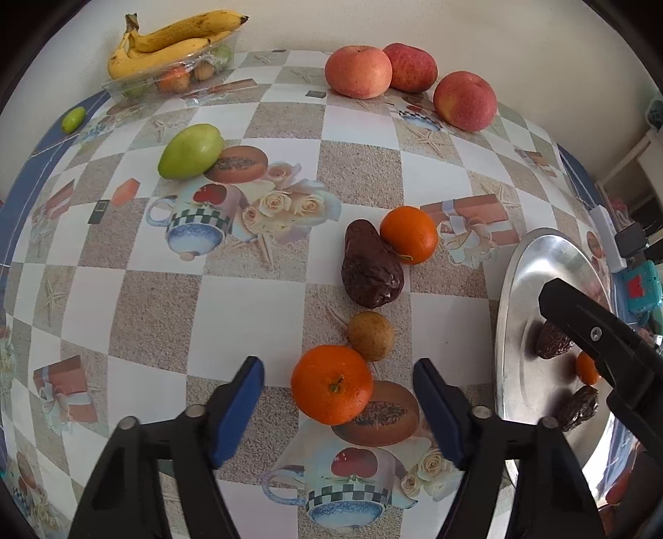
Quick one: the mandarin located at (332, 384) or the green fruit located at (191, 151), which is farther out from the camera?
The green fruit, it's more distant.
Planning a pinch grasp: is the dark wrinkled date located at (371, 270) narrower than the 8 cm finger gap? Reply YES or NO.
YES
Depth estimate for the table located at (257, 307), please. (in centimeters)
Maybe 14.6 cm.
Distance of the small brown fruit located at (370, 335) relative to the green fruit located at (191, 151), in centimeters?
About 17.0 cm.
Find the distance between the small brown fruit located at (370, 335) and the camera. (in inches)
It's roughly 5.0 in from the lens.
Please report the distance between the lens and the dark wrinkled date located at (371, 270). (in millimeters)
That's 131 mm.
